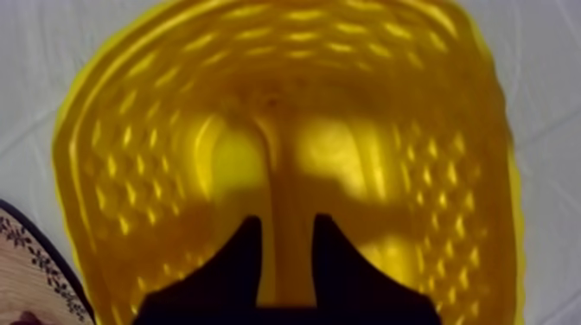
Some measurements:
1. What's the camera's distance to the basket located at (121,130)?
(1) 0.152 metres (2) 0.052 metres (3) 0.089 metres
(1)
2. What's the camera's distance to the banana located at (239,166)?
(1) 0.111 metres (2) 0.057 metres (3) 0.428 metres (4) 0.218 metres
(4)
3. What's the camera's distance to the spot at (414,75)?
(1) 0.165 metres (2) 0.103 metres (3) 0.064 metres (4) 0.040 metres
(1)
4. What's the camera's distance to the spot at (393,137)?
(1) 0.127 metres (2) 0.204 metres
(2)
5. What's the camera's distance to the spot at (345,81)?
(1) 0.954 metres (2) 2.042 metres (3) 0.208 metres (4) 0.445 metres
(3)
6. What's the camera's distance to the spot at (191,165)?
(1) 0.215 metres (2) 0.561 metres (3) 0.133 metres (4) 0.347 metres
(1)
